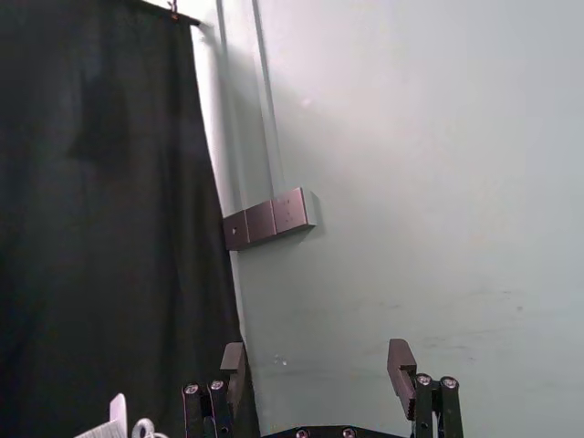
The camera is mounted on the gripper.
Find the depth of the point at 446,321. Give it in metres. 0.618 m
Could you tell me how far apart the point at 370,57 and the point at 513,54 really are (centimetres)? 26.1 cm
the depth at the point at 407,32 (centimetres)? 68.6 cm
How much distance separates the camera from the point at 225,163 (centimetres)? 96.1 cm
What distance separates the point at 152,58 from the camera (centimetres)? 98.1 cm
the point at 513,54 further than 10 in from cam Yes
